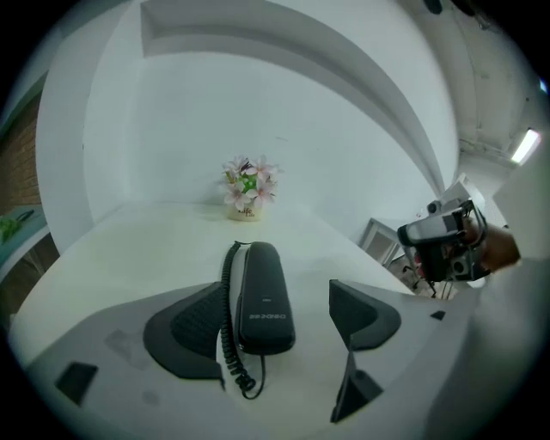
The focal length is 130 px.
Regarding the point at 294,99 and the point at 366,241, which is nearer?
the point at 294,99

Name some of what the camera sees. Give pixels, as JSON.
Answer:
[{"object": "telephone", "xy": [263, 296]}]

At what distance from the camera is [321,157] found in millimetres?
519

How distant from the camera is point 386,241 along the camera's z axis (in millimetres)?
1141

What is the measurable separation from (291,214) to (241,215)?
0.222 m

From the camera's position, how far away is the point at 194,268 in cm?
19.6

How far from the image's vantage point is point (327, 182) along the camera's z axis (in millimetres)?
583

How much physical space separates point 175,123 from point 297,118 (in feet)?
1.417

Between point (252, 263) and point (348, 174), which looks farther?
point (348, 174)

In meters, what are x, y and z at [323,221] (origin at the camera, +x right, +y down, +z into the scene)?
(0.197, 0.009, 0.528)

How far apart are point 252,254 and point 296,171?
45.1 cm

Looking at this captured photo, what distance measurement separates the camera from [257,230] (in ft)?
1.186

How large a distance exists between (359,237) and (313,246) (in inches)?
29.17

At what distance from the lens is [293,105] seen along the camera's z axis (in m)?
0.390

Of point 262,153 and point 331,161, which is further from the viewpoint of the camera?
point 331,161

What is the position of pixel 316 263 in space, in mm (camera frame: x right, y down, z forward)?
(90, 101, 279)

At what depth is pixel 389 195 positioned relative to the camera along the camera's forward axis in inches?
31.46

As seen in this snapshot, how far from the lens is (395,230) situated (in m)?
0.661
